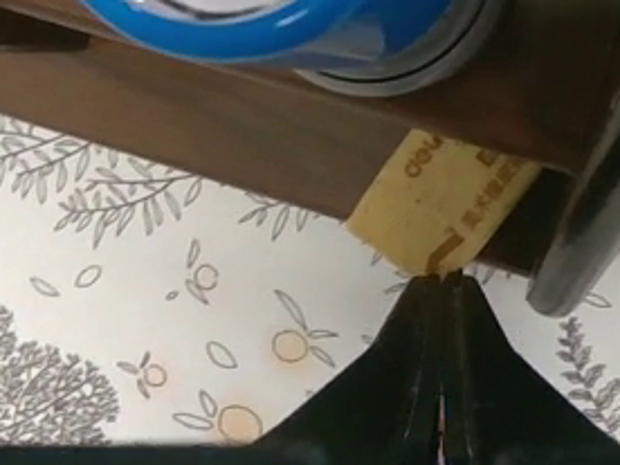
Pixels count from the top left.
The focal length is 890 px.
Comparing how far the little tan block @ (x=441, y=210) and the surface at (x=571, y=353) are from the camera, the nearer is the little tan block @ (x=441, y=210).
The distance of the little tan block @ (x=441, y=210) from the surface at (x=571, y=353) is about 7.4 centimeters.
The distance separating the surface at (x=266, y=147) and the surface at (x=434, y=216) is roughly 3.7 centimeters.
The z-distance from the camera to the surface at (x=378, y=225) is 15.1 centimeters.
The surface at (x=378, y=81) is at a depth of 10.2 centimeters.
